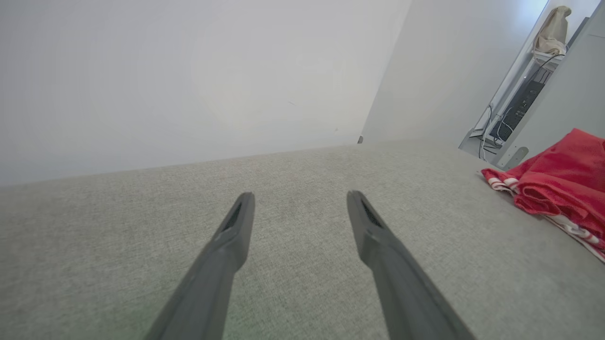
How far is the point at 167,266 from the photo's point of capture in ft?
0.466

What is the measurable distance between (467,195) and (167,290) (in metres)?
0.331

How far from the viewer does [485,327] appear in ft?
0.456

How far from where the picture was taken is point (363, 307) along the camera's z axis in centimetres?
13.6

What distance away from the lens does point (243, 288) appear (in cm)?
13.4

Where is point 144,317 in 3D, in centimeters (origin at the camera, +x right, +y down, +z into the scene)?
(-8.0, 8.2, 11.8)

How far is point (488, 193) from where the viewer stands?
1.006 ft

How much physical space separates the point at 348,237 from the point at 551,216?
0.310m

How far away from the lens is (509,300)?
160 millimetres

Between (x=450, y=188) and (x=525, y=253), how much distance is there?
102mm

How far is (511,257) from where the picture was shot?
20.1 centimetres

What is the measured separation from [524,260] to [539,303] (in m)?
0.049

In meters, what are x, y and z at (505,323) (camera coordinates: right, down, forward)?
(0.140, 0.109, 0.144)

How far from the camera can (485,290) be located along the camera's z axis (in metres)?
0.162

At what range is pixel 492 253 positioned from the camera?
198 mm

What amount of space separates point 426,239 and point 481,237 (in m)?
0.069

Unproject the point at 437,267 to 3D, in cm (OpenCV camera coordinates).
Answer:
(10.6, 8.0, 17.2)
